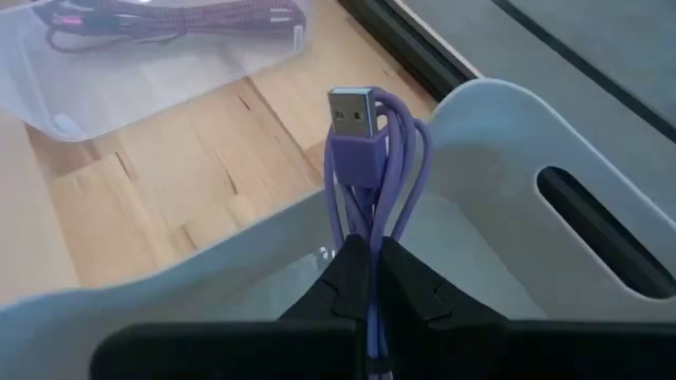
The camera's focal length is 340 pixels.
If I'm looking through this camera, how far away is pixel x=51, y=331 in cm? 10.0 centimetres from the camera.
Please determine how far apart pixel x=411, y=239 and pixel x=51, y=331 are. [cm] About 14.9 centimetres apart.
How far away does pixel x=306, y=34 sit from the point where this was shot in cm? 22.4 centimetres from the camera.
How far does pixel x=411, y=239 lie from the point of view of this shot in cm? That's 18.1 centimetres.
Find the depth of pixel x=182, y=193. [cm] Pixel x=182, y=193 sits about 18.8 centimetres away.
